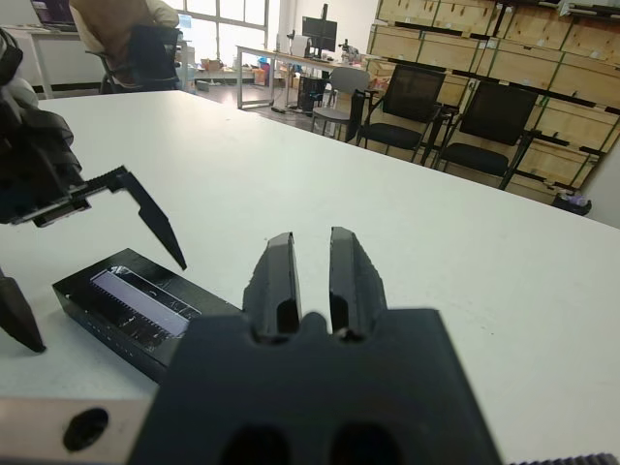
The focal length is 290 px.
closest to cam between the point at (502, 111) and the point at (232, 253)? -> the point at (232, 253)
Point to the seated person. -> (125, 39)
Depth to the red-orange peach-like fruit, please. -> red-orange peach-like fruit not found
